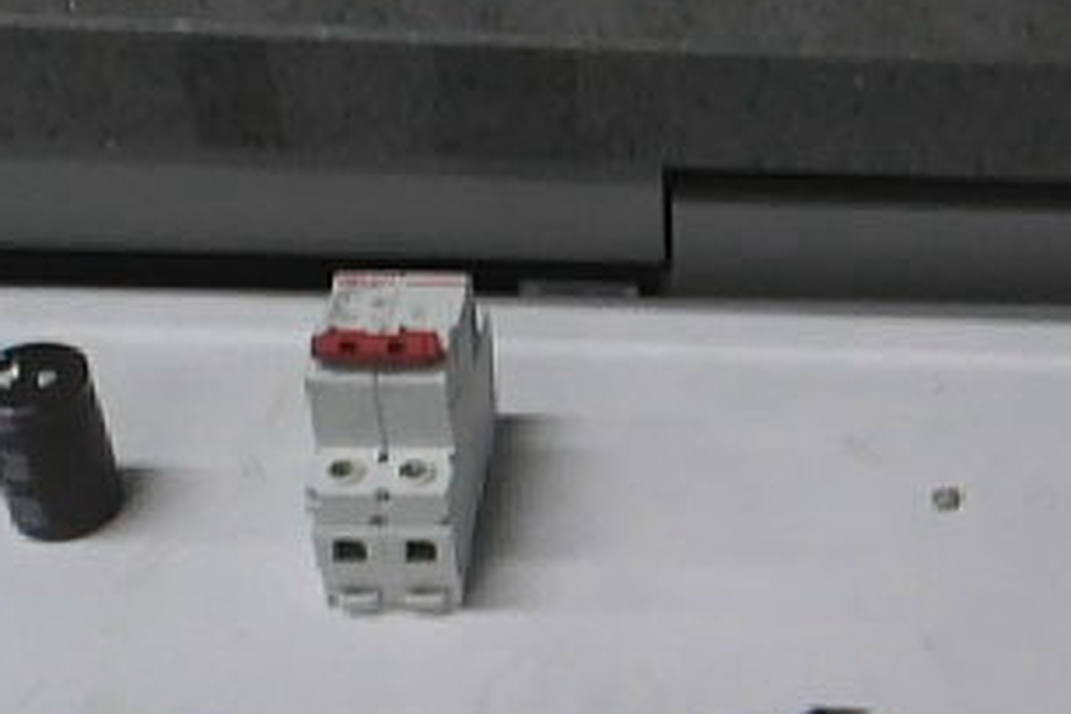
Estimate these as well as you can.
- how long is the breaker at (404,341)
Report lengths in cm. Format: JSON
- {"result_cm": 8.6}
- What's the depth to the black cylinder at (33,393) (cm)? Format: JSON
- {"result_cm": 44.3}
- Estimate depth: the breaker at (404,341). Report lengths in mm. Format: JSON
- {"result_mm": 421}
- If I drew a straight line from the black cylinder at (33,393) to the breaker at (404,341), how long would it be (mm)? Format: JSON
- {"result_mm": 102}
